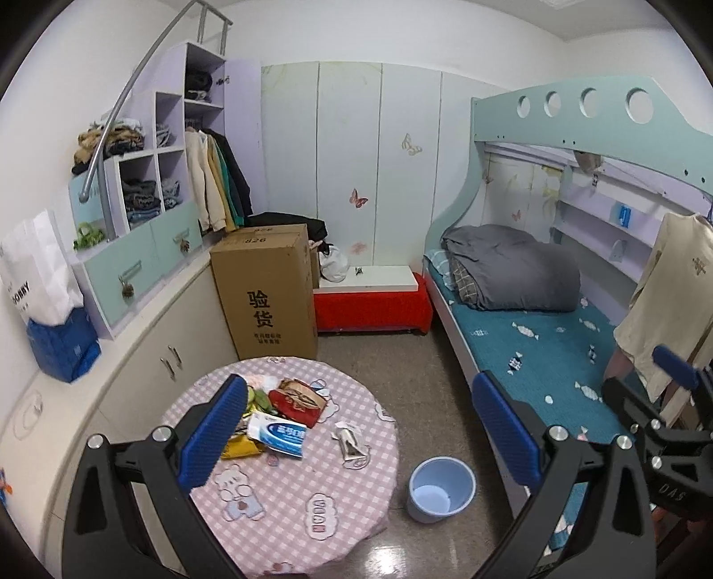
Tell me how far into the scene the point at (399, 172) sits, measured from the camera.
1.68 meters
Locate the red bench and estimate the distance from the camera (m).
(372, 307), 1.77 meters
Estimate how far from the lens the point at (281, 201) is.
1.75 meters
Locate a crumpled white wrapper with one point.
(350, 440)
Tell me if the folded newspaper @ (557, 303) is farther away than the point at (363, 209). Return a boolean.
Not in frame
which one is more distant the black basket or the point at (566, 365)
No black basket visible
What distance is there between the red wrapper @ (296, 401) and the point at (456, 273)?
1.25 meters
